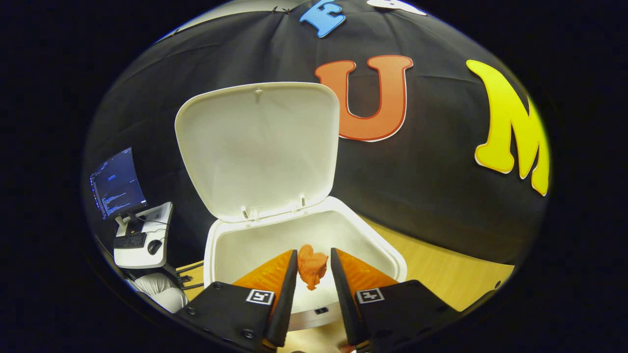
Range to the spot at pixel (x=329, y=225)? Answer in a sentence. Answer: The distance from the camera to the spot at pixel (x=329, y=225) is 27.2 centimeters.
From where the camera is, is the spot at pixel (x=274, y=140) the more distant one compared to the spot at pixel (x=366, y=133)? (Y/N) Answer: N
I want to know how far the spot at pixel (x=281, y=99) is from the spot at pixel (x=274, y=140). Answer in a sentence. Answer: The distance separating the spot at pixel (x=281, y=99) and the spot at pixel (x=274, y=140) is roughly 5.6 centimeters.
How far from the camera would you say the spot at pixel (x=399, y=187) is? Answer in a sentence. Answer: The camera is separated from the spot at pixel (x=399, y=187) by 38.4 centimeters.
